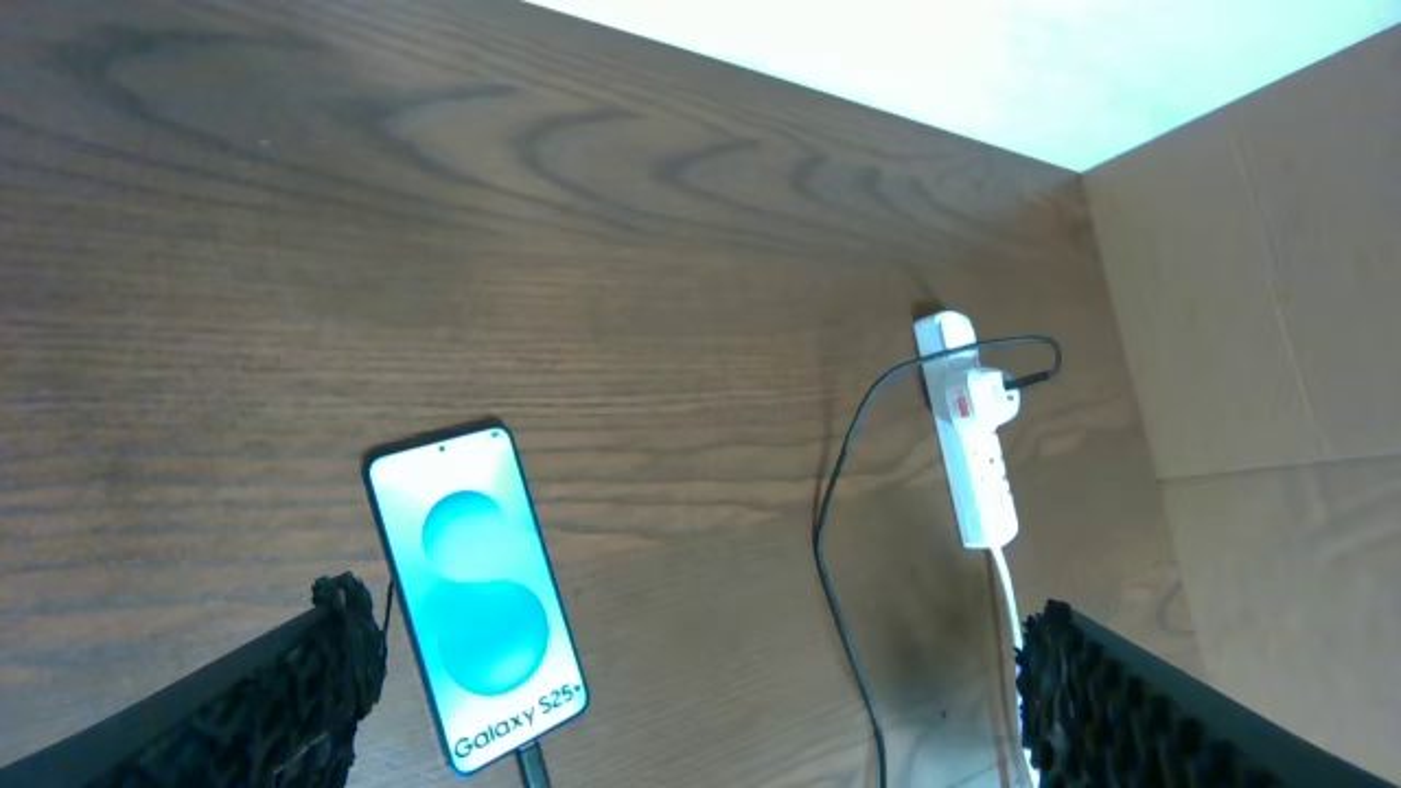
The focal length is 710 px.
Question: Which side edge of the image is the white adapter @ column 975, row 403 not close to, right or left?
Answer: Left

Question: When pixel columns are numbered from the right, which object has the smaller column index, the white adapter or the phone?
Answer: The white adapter

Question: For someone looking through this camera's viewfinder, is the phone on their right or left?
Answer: Left

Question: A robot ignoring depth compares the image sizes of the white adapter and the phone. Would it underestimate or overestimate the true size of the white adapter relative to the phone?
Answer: Underestimate

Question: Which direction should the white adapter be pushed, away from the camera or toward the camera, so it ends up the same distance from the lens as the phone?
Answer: Toward the camera

